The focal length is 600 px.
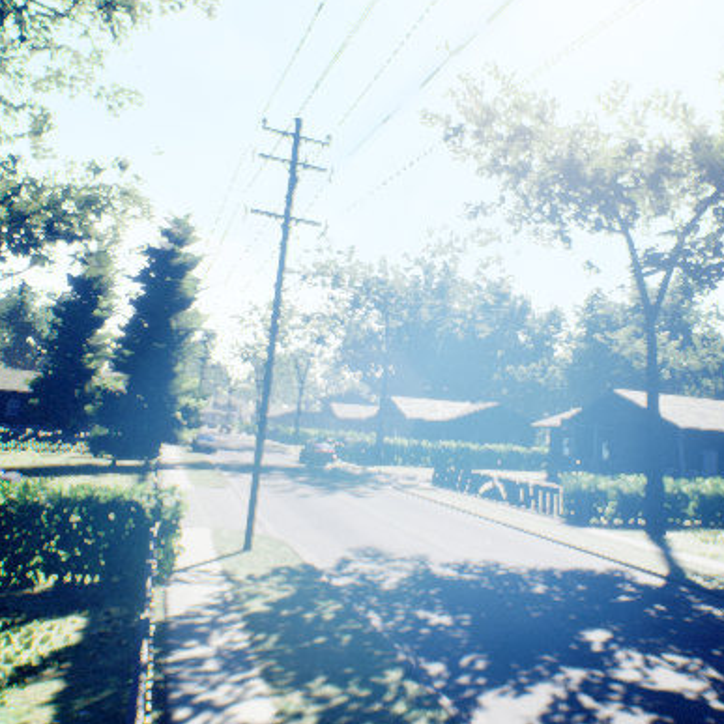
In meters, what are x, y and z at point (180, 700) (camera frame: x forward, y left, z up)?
(7.72, 2.03, -3.84)

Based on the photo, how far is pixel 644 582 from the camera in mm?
15034

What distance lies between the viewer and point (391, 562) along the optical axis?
15977 mm

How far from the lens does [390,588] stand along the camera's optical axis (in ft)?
44.2

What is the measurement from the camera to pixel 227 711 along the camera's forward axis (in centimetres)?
747

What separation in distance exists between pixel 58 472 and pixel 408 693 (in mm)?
29477

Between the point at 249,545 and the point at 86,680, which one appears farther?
the point at 249,545

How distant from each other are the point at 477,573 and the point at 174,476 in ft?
72.7

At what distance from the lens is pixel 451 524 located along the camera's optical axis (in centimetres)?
2264

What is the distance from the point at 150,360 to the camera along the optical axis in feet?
129

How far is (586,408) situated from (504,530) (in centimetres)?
2149

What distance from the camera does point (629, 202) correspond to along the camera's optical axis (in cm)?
2660

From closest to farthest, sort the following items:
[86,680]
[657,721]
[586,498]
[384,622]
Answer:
[657,721]
[86,680]
[384,622]
[586,498]

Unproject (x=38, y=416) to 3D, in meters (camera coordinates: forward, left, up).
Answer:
(60.99, 30.07, -4.59)

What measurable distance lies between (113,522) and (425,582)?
21.8 feet

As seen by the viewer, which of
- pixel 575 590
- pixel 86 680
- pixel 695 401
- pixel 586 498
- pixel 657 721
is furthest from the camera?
pixel 695 401

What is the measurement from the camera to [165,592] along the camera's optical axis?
39.7 feet

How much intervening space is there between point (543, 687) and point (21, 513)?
9528 millimetres

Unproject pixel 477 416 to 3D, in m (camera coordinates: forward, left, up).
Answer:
(65.54, -13.03, -5.60)

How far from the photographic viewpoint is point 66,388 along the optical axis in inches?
2514

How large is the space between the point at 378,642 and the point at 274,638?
159 centimetres

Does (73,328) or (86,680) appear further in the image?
(73,328)

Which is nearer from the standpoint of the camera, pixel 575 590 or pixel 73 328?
pixel 575 590
